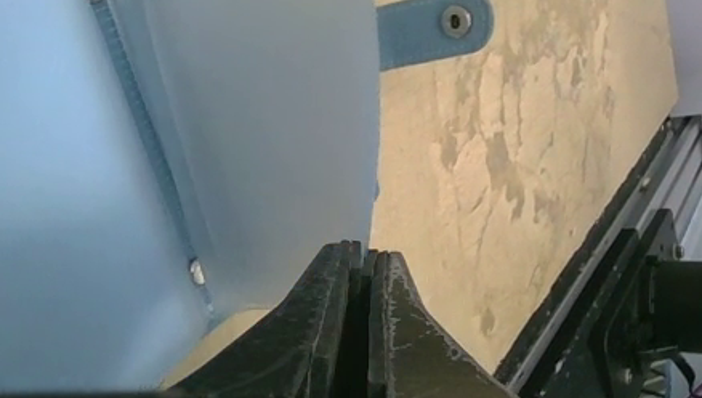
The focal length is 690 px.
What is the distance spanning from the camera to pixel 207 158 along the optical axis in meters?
0.16

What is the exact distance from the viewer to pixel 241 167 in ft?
0.53

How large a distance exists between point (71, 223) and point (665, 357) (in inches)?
17.01

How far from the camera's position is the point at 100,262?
0.474 feet

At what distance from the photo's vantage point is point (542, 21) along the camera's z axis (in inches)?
14.78

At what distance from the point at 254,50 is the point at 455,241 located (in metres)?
0.16

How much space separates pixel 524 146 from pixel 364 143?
0.709ft

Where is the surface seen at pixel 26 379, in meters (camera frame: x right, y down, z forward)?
(-0.058, 0.032, 0.130)

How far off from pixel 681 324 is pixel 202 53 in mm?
403

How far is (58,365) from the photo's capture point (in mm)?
136

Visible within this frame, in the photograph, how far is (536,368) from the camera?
0.36 meters

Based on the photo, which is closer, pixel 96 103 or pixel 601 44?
pixel 96 103

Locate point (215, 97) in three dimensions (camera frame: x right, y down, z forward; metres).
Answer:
(-0.030, -0.023, 0.157)

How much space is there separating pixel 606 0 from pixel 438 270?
29.5 cm

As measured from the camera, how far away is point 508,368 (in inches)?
13.04

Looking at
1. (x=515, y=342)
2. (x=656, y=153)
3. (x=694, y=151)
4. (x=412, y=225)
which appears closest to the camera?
(x=412, y=225)

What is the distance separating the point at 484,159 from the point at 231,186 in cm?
17.8

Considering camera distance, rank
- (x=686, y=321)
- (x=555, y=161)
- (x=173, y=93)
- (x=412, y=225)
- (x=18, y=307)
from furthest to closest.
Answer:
(x=686, y=321) → (x=555, y=161) → (x=412, y=225) → (x=173, y=93) → (x=18, y=307)

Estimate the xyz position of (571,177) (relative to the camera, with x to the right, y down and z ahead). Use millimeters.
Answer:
(132, -13, 406)

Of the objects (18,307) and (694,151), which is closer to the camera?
(18,307)

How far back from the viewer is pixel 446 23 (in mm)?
199

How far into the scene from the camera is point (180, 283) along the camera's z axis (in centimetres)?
16.6
